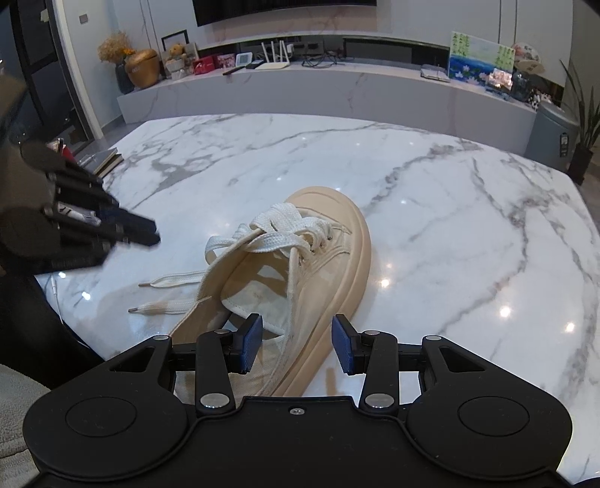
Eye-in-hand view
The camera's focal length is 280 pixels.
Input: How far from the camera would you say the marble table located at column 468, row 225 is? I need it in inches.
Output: 12 inches
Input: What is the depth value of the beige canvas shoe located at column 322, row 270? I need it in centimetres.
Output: 20 centimetres
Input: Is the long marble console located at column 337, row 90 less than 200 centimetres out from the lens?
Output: yes
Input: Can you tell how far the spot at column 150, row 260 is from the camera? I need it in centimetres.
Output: 32 centimetres
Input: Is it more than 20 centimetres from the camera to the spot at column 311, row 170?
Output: yes
